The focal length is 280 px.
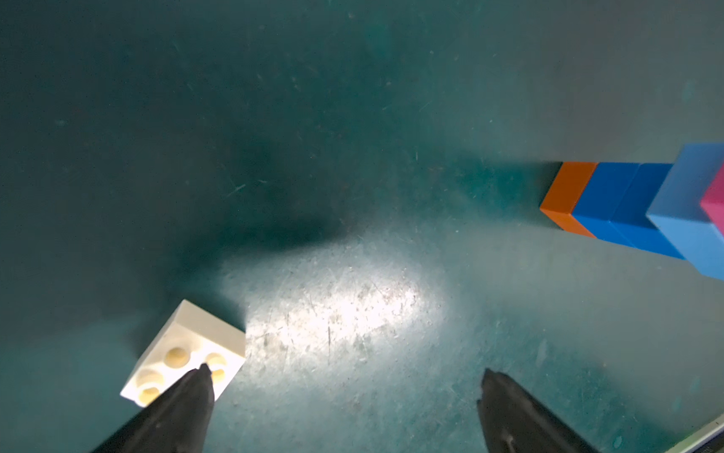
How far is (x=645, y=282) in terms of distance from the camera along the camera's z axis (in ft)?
0.760

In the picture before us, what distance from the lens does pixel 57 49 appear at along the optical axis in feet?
0.291

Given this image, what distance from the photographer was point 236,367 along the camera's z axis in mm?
109

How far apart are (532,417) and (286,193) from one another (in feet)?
0.356

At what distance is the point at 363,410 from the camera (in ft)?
0.523

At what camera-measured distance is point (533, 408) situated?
74mm

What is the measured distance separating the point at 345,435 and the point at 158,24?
0.198 m

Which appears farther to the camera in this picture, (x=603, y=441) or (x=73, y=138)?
(x=603, y=441)

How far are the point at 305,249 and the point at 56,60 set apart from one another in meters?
0.106

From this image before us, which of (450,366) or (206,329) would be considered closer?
(206,329)

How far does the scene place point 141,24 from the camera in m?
0.095

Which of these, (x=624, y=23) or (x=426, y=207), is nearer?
(x=426, y=207)

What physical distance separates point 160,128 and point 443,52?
12.7 centimetres

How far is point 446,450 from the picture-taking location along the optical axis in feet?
0.621

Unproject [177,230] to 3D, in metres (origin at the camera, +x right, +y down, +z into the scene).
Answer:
(-0.075, 0.002, 0.111)

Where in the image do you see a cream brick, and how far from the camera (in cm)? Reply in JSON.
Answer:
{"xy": [193, 347], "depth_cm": 10.2}

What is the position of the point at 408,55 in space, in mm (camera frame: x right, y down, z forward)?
(21, -73, 132)

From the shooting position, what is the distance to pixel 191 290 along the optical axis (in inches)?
4.60
